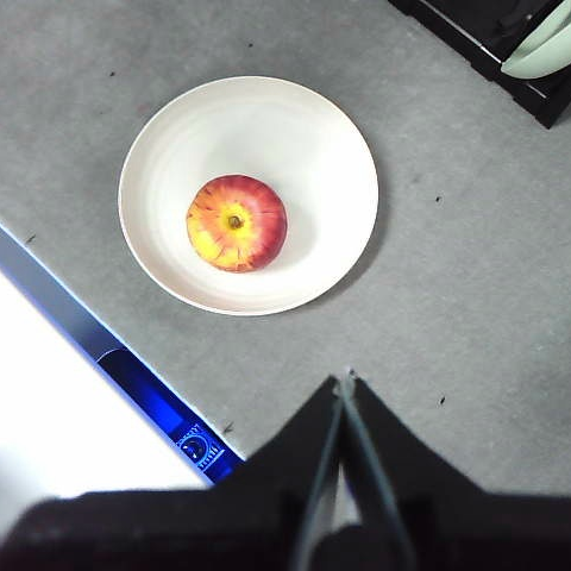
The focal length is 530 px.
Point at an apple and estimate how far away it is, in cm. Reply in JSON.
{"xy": [236, 214], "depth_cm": 37.4}
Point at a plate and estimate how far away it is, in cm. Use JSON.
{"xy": [270, 130], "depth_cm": 45.0}
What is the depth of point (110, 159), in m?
0.446
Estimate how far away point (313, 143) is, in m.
0.447
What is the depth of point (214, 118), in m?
0.445
